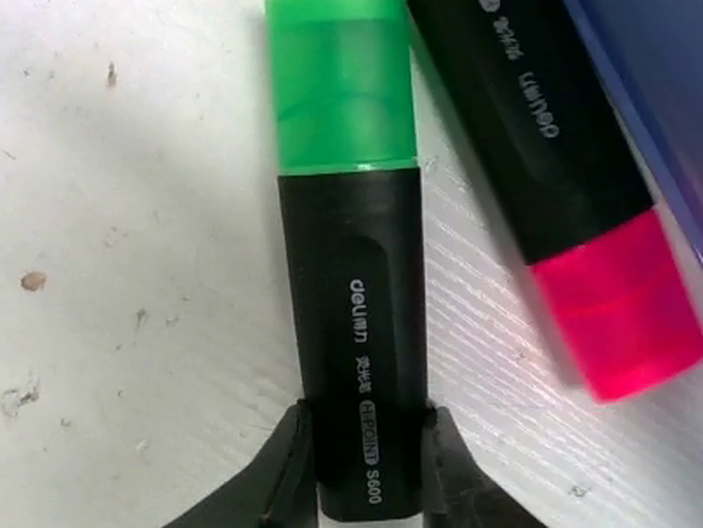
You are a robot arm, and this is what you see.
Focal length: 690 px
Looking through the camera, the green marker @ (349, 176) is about 126mm away.
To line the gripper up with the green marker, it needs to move 4mm to the left.
